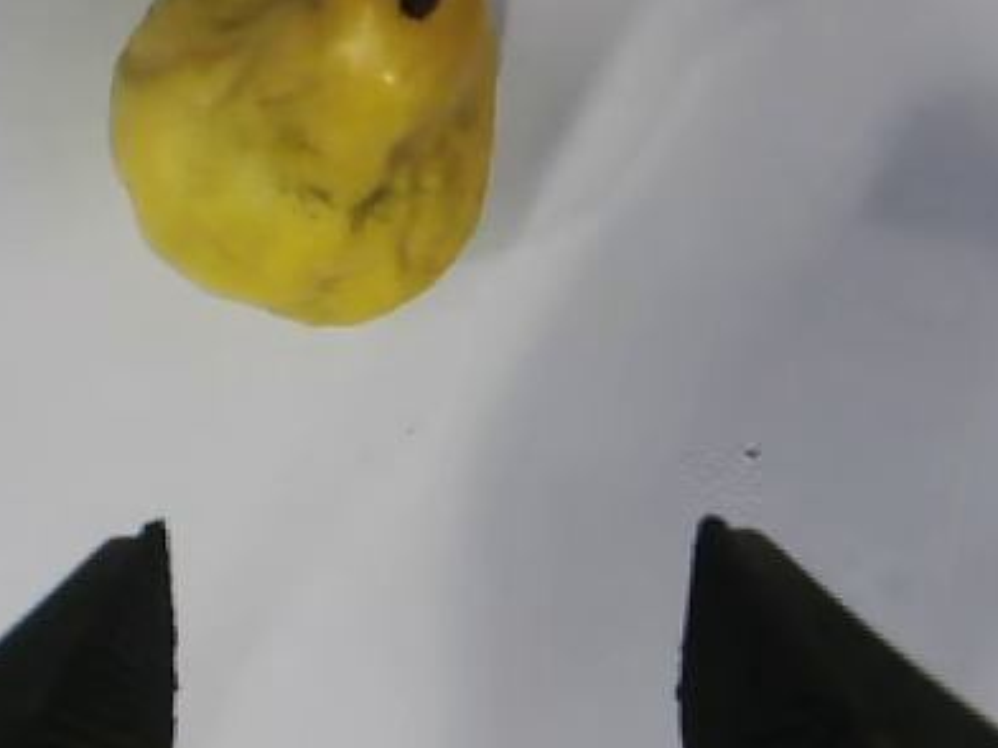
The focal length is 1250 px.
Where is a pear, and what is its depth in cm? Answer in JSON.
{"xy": [304, 110], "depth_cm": 18.1}
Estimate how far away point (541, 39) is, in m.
0.26
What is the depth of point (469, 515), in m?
0.27
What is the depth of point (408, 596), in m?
0.27
